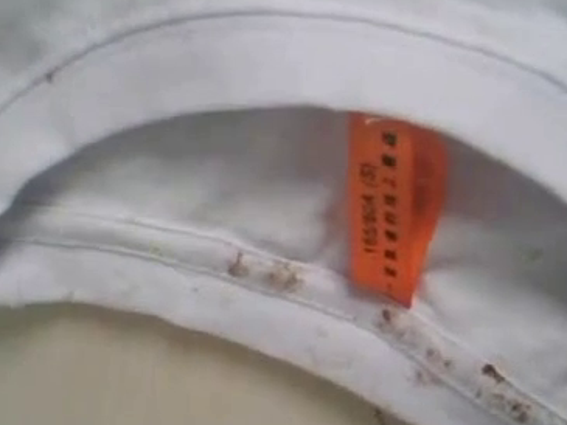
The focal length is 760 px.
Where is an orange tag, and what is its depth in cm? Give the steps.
Pixel: (396, 207)
Edges: (347, 209), (440, 212)
Apparent size = sqrt((440 - 347)^2 + (212 - 209)^2) = 93 px
Real size: about 2.1 cm
Distance = focal length * real size / apparent size = 760 * 2.1 / 93 = 17.2 cm
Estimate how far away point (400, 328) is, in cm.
19.0
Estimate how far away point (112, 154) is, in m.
0.18
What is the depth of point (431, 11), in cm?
15.7
